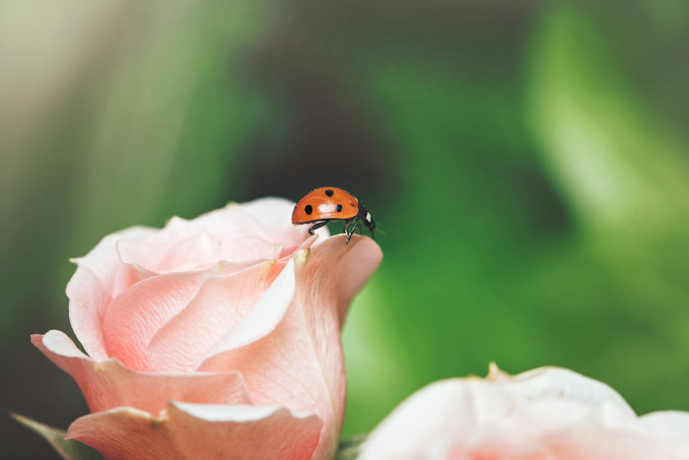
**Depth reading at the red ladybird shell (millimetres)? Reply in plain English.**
Roughly 75 mm from the viewpoint.

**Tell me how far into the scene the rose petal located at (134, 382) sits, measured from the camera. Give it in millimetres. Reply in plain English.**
Approximately 60 mm.

